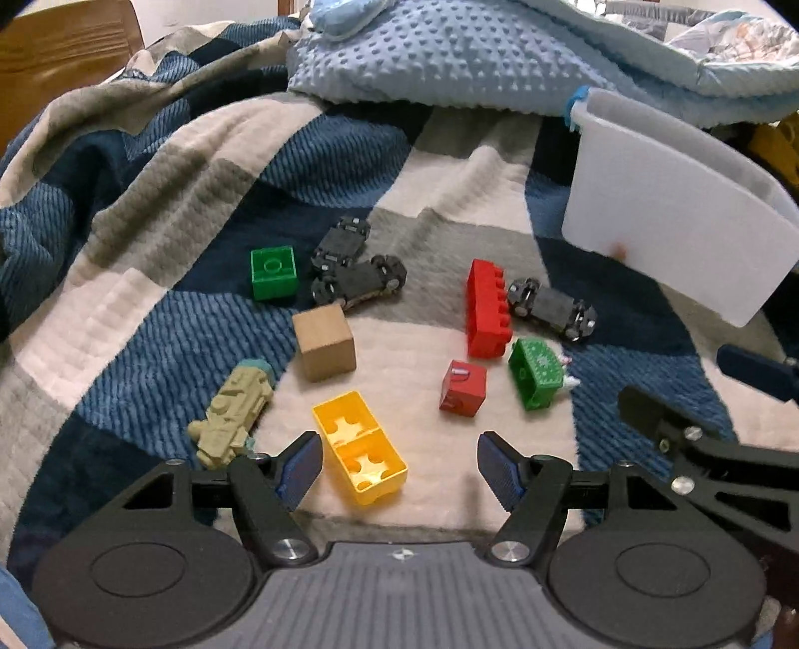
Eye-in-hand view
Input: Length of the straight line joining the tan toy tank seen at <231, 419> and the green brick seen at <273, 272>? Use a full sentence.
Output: The distance of the tan toy tank seen at <231, 419> from the green brick seen at <273, 272> is about 11.6 centimeters.
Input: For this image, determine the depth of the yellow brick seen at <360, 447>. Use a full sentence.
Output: The yellow brick seen at <360, 447> has a depth from the camera of 16.1 centimeters.
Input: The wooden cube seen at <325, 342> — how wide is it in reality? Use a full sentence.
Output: The wooden cube seen at <325, 342> has a width of 3.1 centimeters.
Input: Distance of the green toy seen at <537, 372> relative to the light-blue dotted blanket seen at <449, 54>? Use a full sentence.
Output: The real-world distance between the light-blue dotted blanket seen at <449, 54> and the green toy seen at <537, 372> is approximately 38.0 centimeters.
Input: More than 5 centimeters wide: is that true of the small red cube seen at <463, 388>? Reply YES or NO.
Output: NO
